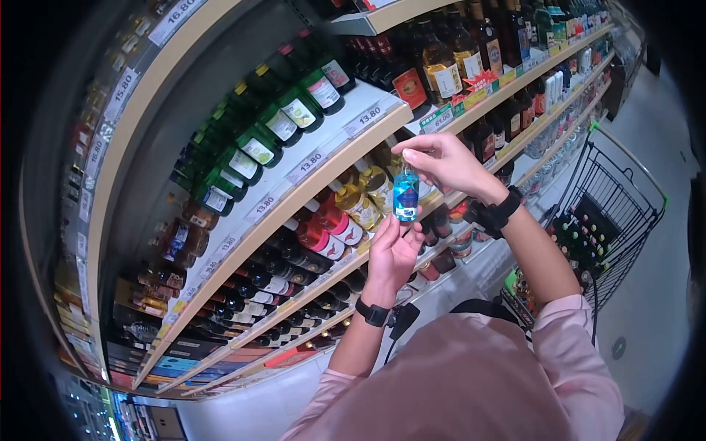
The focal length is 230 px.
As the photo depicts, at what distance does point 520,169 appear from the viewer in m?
0.998

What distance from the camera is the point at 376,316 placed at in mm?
366

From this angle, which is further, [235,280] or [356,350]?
[235,280]

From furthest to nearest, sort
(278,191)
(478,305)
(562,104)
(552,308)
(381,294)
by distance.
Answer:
(562,104)
(478,305)
(278,191)
(381,294)
(552,308)

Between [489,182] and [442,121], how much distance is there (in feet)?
0.994

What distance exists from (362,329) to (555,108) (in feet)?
3.838

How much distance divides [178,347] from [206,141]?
3.577 ft

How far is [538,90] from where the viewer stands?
0.563 meters

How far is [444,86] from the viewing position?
0.441 metres

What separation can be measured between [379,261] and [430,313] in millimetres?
1357

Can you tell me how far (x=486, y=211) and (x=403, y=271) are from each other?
169mm

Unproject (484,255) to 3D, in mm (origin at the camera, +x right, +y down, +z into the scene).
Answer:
(811, 166, 1359)

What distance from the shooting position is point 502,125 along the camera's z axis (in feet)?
2.102

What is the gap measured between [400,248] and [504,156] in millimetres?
665

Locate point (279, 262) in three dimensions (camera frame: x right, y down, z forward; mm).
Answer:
(-259, 100, 669)

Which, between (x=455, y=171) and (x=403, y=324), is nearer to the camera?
(x=455, y=171)

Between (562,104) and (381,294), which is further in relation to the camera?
(562,104)

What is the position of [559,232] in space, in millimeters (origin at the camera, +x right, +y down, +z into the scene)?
(911, 7, 762)

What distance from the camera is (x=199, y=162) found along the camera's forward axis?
1.553 ft

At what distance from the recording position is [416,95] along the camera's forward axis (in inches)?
19.15

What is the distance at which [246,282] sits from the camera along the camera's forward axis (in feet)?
2.270

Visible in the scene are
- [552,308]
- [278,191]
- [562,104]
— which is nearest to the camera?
[552,308]

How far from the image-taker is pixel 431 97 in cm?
52.2
